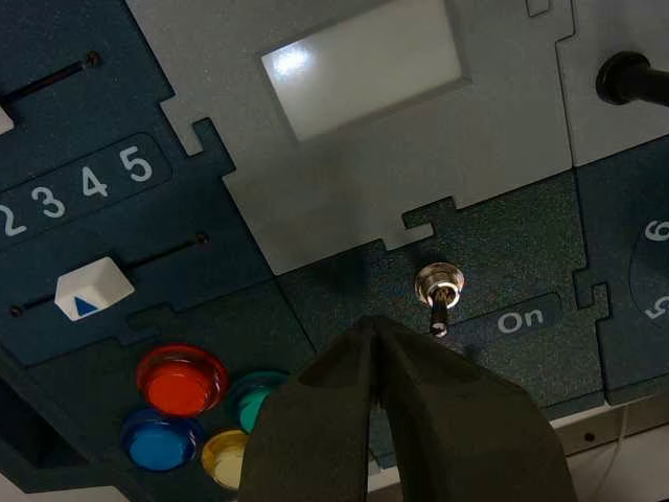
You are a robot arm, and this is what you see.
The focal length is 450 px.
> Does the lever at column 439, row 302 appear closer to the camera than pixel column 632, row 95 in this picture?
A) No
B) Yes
A) No
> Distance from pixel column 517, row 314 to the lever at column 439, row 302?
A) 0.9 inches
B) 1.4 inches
B) 1.4 inches
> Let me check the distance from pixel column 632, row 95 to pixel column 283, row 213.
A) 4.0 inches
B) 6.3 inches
A) 4.0 inches
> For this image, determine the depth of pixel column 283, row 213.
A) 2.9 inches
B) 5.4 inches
B) 5.4 inches
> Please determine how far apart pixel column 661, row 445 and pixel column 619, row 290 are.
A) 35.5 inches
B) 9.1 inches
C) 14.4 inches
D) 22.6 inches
C) 14.4 inches
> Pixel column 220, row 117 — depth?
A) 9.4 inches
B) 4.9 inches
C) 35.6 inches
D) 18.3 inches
B) 4.9 inches
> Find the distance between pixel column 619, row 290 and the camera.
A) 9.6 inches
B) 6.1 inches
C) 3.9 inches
B) 6.1 inches
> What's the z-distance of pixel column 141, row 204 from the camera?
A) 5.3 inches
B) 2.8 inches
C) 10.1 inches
A) 5.3 inches
